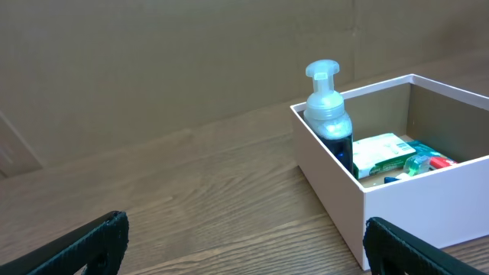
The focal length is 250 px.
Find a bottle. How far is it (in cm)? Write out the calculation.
Location: (326, 118)
Edge pixels: (306, 123), (347, 114)
Size in pixels = sqrt((347 - 306)^2 + (123 - 114)^2) = 42 px
True size ≈ 4.7 cm
Distance from the camera = focal length * true size / size in pixels = 250 * 4.7 / 42 = 28.0 cm
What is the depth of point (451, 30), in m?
0.61
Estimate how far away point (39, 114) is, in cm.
53.0
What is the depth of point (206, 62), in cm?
54.4
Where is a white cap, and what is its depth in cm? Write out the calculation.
Location: (325, 100)
Edge pixels: (321, 59), (326, 118)
Size in pixels = sqrt((326 - 321)^2 + (118 - 59)^2) = 59 px
True size ≈ 6.5 cm
Distance from the camera = focal length * true size / size in pixels = 250 * 6.5 / 59 = 27.5 cm
